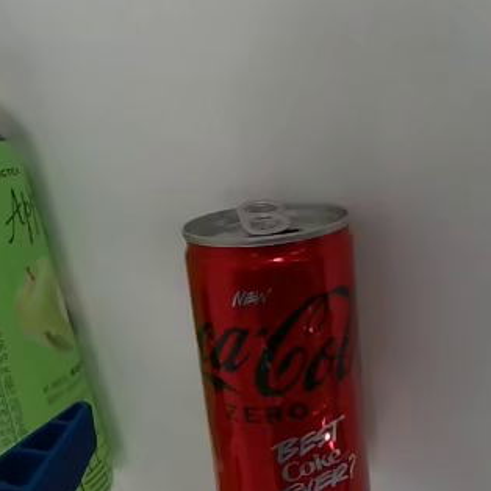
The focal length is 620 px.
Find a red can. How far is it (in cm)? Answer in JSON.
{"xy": [275, 316], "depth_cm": 17.2}
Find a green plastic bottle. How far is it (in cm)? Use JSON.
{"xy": [11, 344], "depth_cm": 23.4}
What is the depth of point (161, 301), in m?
0.255
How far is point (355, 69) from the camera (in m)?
0.196
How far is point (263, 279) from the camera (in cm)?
16.9
